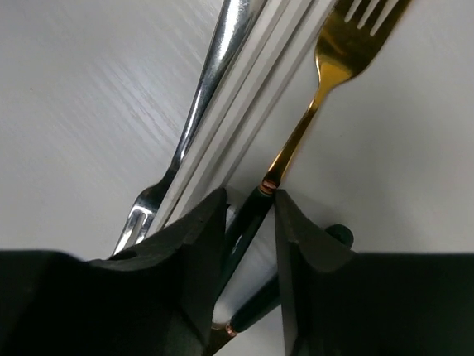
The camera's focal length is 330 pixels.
<question>If the camera turned toward the gold fork at column 347, row 47 and badly overshot, from which edge of the view would the gold fork at column 347, row 47 leave, right or left?</question>
<answer>Left.</answer>
<question>A person stands in front of the camera, facing it. Which of their hands, left or right, is farther from the gold fork at column 347, row 47?</question>
<answer>Right.</answer>
